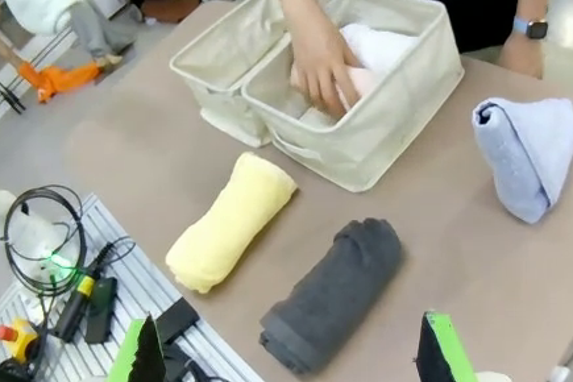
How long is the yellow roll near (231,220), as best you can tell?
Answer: 0.216 m
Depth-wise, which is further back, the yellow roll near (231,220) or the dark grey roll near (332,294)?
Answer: the yellow roll
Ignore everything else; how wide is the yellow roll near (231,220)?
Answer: 0.078 m
